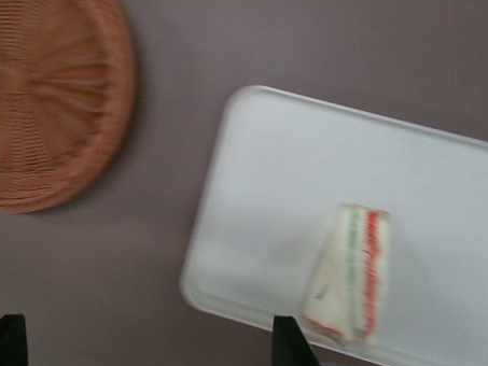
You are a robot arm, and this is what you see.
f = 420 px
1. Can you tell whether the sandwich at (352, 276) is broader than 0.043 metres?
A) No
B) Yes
B
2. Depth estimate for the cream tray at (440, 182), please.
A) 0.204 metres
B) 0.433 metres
B
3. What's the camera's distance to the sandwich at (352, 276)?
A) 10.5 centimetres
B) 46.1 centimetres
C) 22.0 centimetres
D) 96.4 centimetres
B
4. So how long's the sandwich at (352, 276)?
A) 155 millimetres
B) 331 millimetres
A
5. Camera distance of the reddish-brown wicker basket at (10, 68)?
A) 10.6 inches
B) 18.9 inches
B
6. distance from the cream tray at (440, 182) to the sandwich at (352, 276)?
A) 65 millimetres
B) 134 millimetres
B
